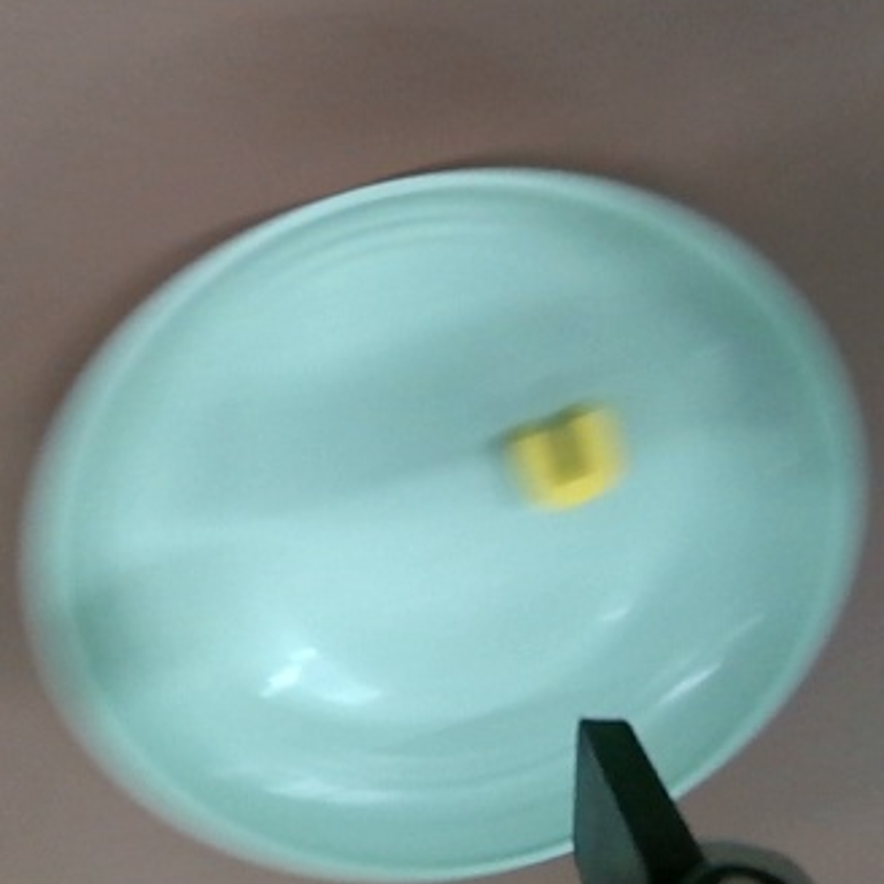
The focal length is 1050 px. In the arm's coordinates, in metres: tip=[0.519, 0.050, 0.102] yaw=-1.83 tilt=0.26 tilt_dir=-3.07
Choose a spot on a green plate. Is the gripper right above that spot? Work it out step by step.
Green plate: at (265, 521)
Spot straight below the gripper: (267, 465)
Gap right in the image: about -0.001 m
Gap up in the image: about -0.016 m
Image right, in the arm's axes = (cos(yaw), sin(yaw)) = (cos(-1.83), sin(-1.83)) = (-0.256, -0.967)
Image up, in the arm's axes = (-sin(yaw), cos(yaw)) = (0.967, -0.256)
Move = gap right * image right + gap up * image up = -0.001 * (-0.256, -0.967) + (-0.016) * (0.967, -0.256) = (-0.015, 0.005) m
Target = tip + move = (0.519, 0.050) + (-0.015, 0.005) = (0.504, 0.055) m
Distance to move = sqrt((-0.015)^2 + 0.005^2) = 0.016 m
Lined up (within 0.02 m)? 0.016 < 0.02, so yes
